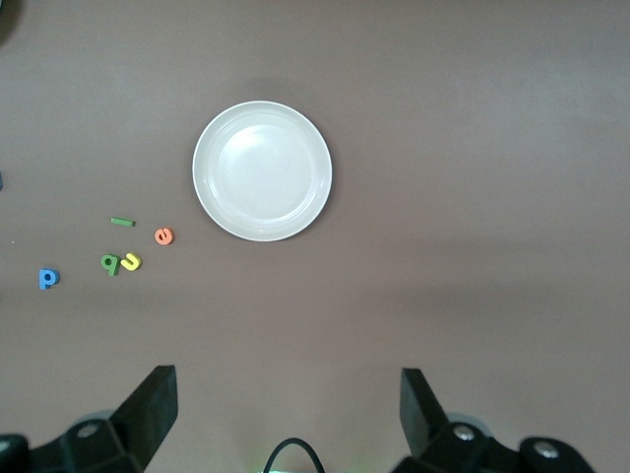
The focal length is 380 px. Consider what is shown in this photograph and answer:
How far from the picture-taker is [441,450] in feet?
0.321

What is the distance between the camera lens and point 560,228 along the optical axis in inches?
23.08

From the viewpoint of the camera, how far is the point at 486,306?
612mm

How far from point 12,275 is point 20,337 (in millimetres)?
107

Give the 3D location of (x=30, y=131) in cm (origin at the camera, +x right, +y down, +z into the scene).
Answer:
(-42.2, -15.6, 55.4)

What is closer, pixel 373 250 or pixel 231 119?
pixel 231 119

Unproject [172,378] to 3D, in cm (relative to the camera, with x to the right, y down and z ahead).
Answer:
(-5.6, 5.5, 14.7)

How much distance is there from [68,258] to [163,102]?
0.289 meters

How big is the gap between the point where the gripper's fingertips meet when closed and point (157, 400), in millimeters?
56

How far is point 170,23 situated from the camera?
52.3 centimetres

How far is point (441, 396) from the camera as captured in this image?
645 mm

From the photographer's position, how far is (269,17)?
20.56 inches

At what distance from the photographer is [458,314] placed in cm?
61.5

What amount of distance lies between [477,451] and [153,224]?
574mm

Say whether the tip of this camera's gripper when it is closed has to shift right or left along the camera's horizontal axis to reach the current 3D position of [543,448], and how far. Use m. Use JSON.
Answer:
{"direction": "right", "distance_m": 0.068}

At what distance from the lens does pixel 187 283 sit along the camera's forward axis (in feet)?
1.984

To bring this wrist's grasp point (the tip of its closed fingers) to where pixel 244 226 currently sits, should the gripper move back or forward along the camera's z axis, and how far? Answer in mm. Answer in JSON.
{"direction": "forward", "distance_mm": 408}

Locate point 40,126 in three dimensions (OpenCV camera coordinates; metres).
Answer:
(-0.405, -0.163, 0.552)

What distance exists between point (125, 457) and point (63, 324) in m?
0.647

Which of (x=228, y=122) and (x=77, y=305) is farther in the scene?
(x=77, y=305)

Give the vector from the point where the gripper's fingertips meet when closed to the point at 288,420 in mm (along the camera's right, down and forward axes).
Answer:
(-39, 255, 492)

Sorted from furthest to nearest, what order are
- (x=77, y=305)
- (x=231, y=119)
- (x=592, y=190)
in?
(x=77, y=305), (x=592, y=190), (x=231, y=119)

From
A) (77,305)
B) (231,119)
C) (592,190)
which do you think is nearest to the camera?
(231,119)

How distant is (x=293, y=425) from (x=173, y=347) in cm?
24.6

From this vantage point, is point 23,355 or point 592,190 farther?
point 23,355

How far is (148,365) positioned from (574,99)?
78.1cm

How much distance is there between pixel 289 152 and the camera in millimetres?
557
